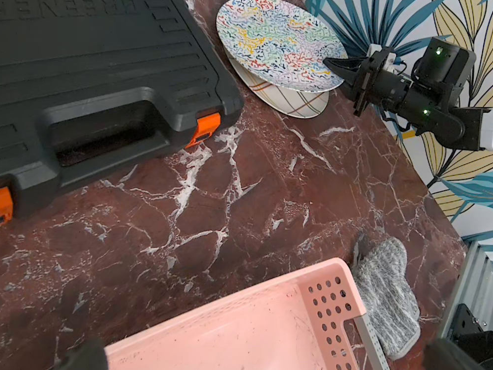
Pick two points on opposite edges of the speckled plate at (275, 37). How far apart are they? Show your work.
Real size ≈ 20.5 cm
Opposite edges: (217, 16), (322, 61)
Size in pixels = √((322 - 217)² + (61 - 16)²) = 114 px
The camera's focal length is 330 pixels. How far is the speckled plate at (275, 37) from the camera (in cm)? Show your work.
Depth = focal length · real size / size in pixels = 330 · 20.5 / 114 = 59.3 cm
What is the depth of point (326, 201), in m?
0.56
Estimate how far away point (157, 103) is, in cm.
35.9
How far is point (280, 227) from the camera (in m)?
0.48
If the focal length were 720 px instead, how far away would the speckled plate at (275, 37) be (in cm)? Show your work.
Depth = focal length · real size / size in pixels = 720 · 20.5 / 114 = 129.5 cm
